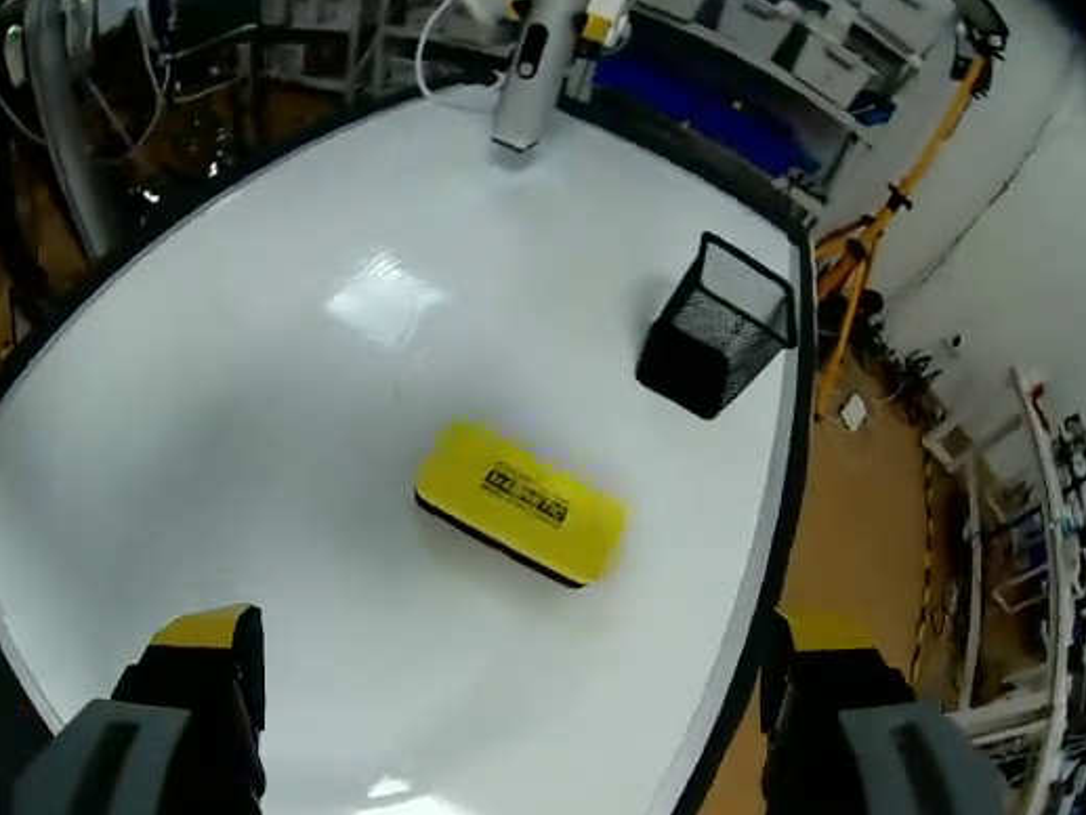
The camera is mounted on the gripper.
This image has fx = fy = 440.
Is the yellow rectangular block eraser's width bigger than 12 cm? Yes or no?
No.
What would a ruler say the yellow rectangular block eraser is, lengthwise?
I'd guess 10.9 cm.
how far is the basket at pixel (727, 318) from the yellow rectangular block eraser at pixel (482, 482) in real life
Roughly 16.8 cm.
